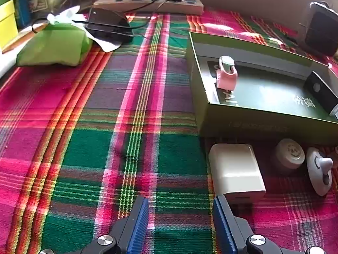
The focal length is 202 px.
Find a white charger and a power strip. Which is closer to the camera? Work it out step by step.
White charger: pixel (235, 171), depth ≈ 13.0 cm
Power strip: pixel (146, 3), depth ≈ 35.8 cm
Depths: 13.0 < 35.8
Closer to the camera: white charger
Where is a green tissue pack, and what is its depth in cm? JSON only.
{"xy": [55, 46], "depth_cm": 18.3}
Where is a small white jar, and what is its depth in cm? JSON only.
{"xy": [289, 152], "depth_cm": 14.6}
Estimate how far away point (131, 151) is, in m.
0.152
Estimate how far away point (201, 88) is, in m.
0.157
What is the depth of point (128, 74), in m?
0.211
